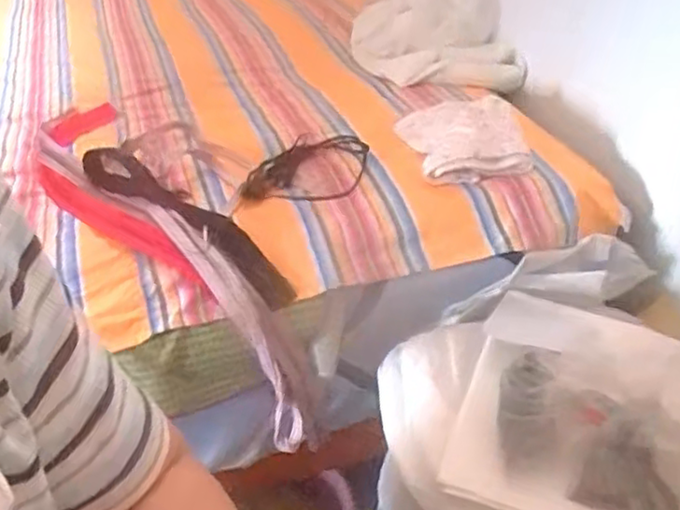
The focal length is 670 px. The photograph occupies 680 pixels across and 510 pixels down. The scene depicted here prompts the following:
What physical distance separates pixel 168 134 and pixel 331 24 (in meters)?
0.521

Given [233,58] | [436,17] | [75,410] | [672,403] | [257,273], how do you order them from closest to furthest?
[75,410]
[672,403]
[257,273]
[436,17]
[233,58]

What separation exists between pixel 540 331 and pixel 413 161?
240 mm

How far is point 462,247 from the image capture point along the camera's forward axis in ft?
2.373

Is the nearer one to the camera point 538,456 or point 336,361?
point 538,456

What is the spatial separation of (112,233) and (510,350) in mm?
420

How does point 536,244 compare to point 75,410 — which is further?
point 536,244

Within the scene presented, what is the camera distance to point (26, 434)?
258 mm

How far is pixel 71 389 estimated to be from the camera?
28.0cm

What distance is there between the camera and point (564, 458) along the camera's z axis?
54.8cm

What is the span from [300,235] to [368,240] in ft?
0.235

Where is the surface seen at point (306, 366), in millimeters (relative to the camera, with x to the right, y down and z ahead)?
(-33, 112, 665)

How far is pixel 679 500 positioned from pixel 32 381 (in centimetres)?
46.3

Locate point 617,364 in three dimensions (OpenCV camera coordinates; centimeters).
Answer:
(22.5, 8.9, 55.2)

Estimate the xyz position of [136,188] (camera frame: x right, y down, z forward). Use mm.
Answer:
(-237, -78, 767)

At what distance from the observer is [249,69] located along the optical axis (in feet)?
3.538

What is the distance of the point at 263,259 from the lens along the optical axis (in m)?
0.686

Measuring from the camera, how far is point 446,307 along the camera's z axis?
0.722 m

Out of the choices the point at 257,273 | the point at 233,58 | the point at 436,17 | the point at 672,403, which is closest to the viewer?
the point at 672,403

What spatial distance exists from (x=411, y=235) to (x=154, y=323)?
10.83 inches

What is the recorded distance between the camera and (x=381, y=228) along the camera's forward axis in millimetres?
706

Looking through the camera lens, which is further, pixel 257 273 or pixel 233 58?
pixel 233 58

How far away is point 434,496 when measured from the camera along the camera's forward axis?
58.0 centimetres
